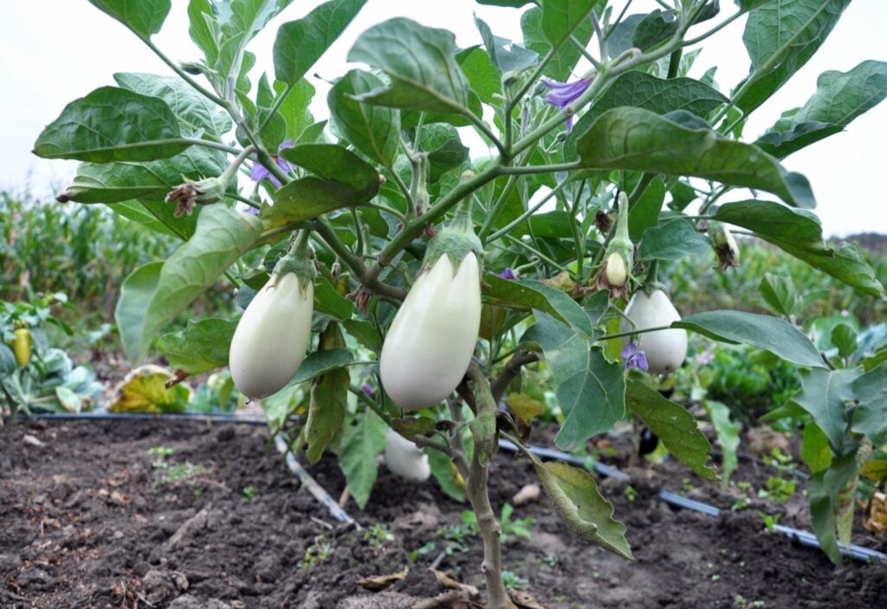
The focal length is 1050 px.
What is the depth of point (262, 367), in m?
0.80
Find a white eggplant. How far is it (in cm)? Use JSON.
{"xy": [433, 335], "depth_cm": 74.6}
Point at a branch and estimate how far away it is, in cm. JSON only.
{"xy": [428, 220], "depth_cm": 78.7}
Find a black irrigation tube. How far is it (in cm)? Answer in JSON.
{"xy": [147, 417], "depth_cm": 225.5}
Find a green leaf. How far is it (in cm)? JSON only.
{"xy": [685, 154], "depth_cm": 69.1}
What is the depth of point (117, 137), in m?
0.79
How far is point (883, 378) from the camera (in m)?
1.15
